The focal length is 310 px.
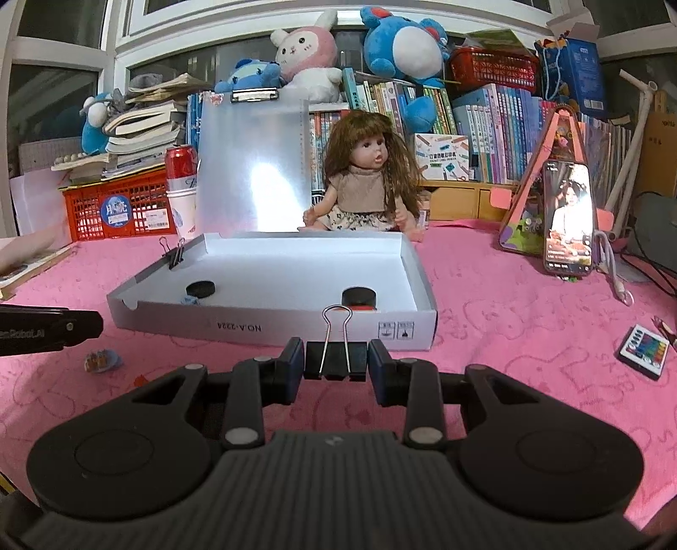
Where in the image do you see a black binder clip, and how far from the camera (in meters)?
(335,359), 0.130 meters

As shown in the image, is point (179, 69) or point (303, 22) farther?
point (179, 69)

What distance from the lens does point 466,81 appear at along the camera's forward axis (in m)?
0.607

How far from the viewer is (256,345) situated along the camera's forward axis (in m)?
0.247

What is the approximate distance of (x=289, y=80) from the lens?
0.663 meters

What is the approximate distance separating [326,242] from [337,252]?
21mm

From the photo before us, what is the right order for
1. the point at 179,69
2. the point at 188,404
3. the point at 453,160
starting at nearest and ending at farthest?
the point at 188,404
the point at 453,160
the point at 179,69

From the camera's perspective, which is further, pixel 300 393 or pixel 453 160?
pixel 453 160

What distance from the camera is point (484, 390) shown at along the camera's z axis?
72mm

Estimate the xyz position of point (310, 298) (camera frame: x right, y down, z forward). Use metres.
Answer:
(-0.025, 0.030, 0.327)

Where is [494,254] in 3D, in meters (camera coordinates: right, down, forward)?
(0.254, -0.023, 0.456)

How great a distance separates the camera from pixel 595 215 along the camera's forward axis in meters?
0.350

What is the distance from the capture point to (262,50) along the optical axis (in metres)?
0.718

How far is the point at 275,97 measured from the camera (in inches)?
22.60

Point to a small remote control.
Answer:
(644, 350)

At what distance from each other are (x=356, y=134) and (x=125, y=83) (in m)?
0.835

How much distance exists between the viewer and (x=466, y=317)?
0.937 ft

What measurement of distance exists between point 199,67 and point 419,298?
0.903 m

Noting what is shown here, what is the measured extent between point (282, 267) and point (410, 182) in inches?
11.59
